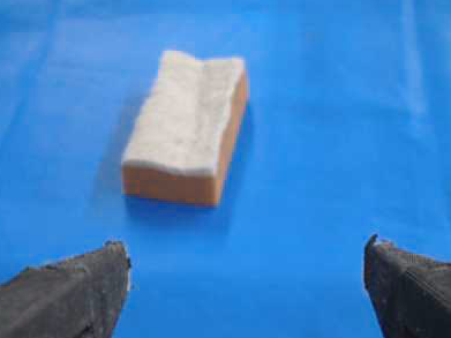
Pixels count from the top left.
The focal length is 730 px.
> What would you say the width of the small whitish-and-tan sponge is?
Around 5.9 cm.
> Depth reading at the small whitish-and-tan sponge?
Around 41.8 cm.
